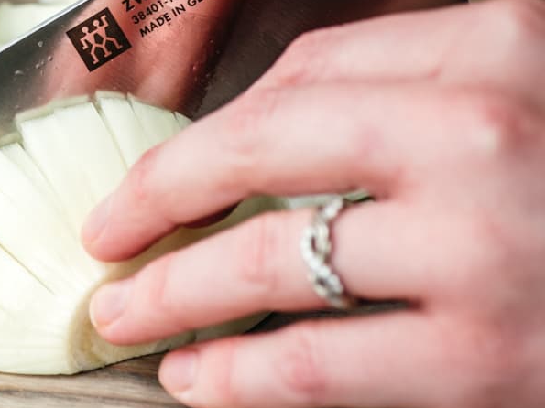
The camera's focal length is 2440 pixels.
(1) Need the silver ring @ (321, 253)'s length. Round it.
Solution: Roughly 0.02 meters.
